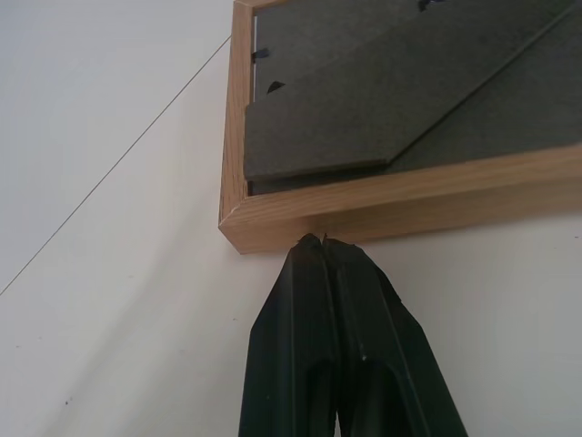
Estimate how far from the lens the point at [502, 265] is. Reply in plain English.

The camera is separated from the point at [502, 265] by 10.3 cm.

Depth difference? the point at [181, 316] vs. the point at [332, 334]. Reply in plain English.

The point at [181, 316] is farther from the camera than the point at [332, 334] by 6.2 cm.

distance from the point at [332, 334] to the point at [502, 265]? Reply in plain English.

The distance from the point at [332, 334] to the point at [502, 265] is 6.9 cm.

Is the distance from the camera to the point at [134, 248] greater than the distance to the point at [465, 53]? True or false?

true

